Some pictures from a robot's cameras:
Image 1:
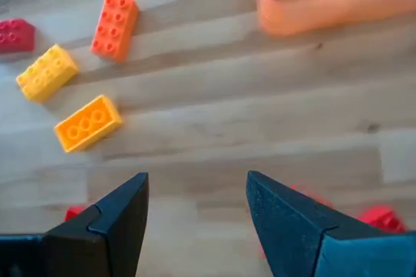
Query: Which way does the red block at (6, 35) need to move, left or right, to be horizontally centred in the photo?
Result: right
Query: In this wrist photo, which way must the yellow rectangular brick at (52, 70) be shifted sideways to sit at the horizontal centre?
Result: right
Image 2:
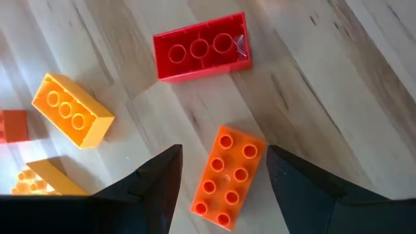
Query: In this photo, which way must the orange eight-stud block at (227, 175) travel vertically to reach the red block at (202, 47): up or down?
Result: up
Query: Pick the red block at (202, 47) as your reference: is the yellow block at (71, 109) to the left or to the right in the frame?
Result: left
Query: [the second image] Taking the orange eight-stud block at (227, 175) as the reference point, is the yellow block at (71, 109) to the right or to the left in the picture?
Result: left
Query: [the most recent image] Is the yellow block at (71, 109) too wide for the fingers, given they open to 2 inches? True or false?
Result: false
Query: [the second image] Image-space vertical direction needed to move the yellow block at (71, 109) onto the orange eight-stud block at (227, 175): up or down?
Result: down
